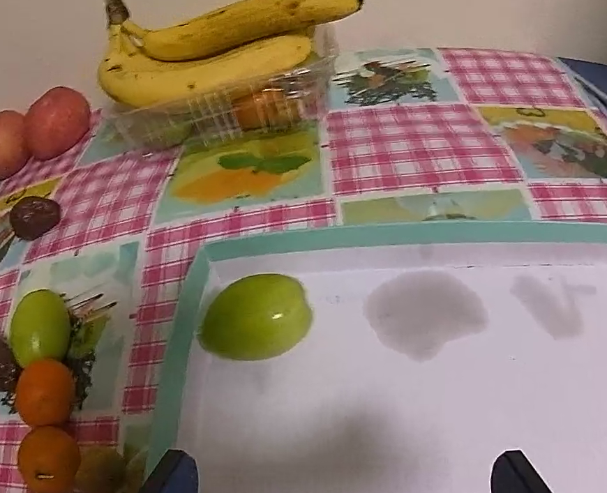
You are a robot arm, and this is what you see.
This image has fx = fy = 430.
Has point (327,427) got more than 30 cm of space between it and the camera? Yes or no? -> no
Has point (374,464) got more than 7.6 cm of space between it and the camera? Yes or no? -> yes
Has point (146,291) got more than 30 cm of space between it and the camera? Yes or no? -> no
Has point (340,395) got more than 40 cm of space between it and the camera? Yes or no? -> no
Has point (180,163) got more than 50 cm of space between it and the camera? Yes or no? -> no
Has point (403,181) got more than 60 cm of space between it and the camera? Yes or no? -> no
